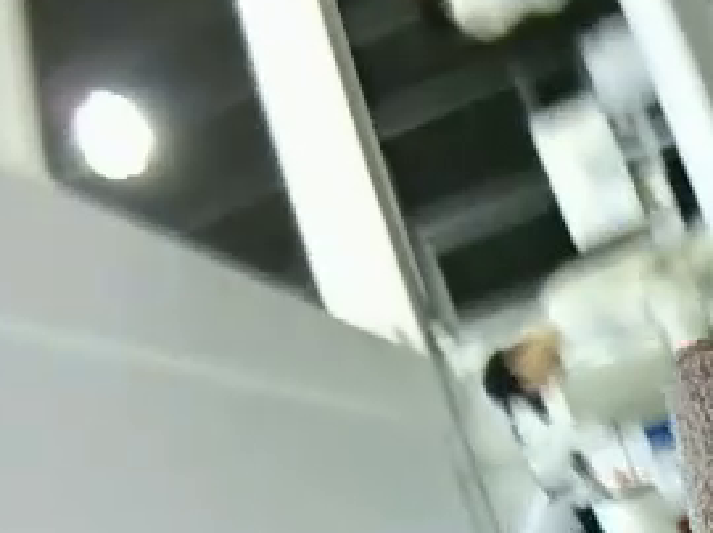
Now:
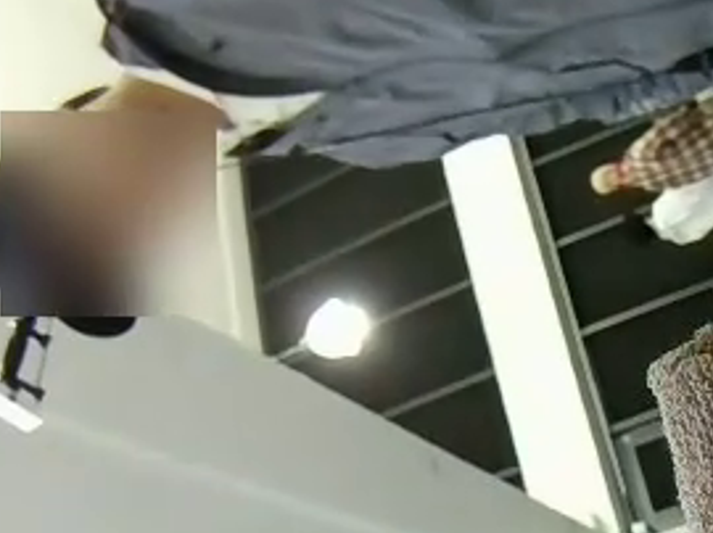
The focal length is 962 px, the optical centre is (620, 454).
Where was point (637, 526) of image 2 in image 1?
[443, 339]
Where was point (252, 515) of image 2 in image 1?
[25, 364]
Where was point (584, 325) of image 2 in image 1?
[381, 129]
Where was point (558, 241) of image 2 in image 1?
[352, 41]
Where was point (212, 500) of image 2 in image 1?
out of view
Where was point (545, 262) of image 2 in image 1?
[338, 64]
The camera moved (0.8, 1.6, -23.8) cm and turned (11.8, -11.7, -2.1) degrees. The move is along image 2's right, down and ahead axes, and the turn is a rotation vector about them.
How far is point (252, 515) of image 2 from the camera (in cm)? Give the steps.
In image 1: (25, 364)
Lens distortion: too large to triangulate
Depth ≈ 265.5 cm
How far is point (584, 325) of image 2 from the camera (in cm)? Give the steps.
In image 1: (381, 129)
Lens distortion: too large to triangulate
Depth ≈ 639.5 cm
